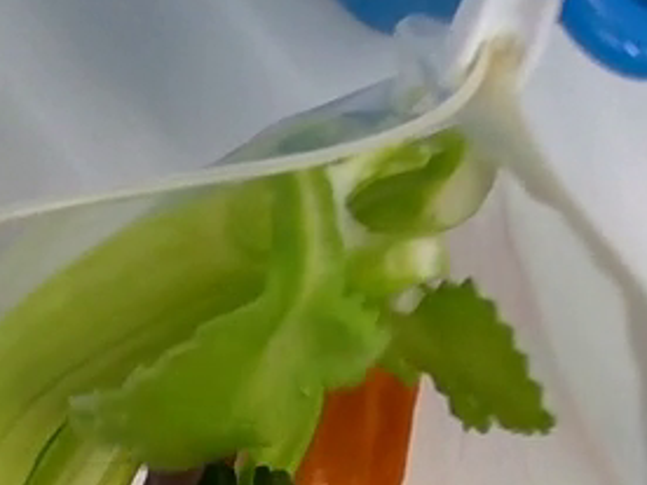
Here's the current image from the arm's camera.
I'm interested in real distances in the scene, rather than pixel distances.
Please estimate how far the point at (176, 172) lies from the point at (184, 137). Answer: About 0.5 inches
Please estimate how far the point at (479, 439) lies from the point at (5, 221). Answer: About 8.2 inches
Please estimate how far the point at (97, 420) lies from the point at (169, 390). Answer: About 0.6 inches
